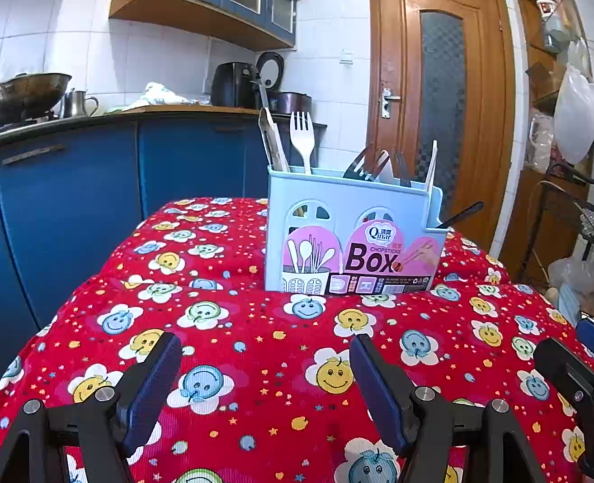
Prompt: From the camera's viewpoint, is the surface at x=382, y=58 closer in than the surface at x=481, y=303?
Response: no

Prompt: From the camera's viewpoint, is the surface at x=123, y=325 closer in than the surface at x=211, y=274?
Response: yes

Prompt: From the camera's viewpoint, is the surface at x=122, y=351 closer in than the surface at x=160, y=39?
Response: yes

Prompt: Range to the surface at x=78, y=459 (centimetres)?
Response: approximately 7.6 centimeters

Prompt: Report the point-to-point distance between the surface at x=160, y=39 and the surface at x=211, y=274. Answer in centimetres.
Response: approximately 134.1 centimeters

